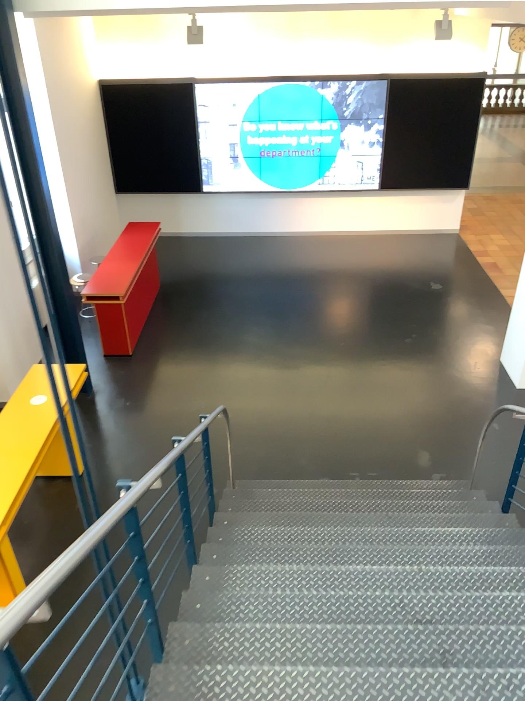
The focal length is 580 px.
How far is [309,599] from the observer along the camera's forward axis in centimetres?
284

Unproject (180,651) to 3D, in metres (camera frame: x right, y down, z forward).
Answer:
(-0.32, 1.23, 2.33)

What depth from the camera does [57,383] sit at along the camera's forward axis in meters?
1.63

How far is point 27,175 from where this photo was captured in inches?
55.3

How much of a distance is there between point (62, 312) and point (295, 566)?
2.27m

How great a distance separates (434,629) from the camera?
2545 mm

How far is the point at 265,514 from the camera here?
419cm

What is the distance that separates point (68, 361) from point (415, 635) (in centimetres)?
191

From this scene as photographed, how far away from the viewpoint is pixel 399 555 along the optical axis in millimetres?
3393

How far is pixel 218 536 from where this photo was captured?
3.74 m

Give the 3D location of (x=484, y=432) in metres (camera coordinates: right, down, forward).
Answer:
(1.78, 0.72, 4.66)

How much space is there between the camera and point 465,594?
9.47 ft

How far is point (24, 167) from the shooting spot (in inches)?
54.7

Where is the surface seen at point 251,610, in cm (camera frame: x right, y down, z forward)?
(-5, 125, 272)
